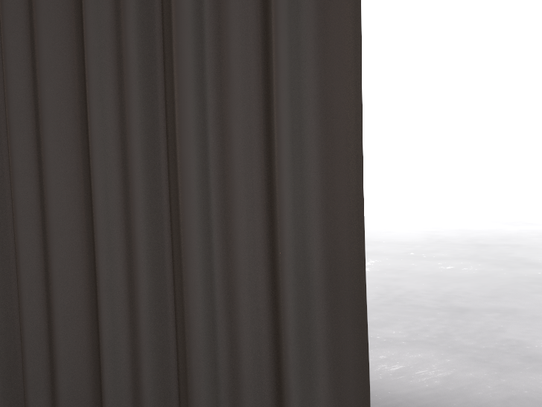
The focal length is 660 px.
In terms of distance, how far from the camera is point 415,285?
14.1 ft

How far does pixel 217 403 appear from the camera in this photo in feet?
2.36

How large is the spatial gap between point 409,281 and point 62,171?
12.7 ft

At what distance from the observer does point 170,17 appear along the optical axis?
67cm

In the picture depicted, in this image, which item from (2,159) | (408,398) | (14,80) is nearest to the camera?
(14,80)

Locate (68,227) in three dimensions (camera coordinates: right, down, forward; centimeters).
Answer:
(-24, 3, 77)

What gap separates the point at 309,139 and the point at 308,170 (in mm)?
30

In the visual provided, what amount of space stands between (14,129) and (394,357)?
8.15ft

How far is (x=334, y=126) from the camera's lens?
0.63 meters

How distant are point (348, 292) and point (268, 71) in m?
0.23

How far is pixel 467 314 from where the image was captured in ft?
11.8

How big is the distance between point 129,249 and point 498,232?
6017 millimetres

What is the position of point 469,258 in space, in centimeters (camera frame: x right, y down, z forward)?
(154, 42, 512)

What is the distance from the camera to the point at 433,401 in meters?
2.48

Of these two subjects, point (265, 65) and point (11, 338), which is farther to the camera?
point (11, 338)

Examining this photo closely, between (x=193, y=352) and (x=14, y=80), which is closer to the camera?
(x=193, y=352)

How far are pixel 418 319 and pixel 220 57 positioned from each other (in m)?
3.07

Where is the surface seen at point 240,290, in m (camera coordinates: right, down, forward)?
(-0.03, 0.09, 0.70)

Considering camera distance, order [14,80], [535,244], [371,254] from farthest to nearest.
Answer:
[535,244] > [371,254] > [14,80]

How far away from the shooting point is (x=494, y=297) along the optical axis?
12.9ft

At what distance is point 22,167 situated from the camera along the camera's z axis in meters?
0.76

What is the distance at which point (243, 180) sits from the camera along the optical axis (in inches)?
26.9

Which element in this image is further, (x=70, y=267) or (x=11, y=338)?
(x=11, y=338)
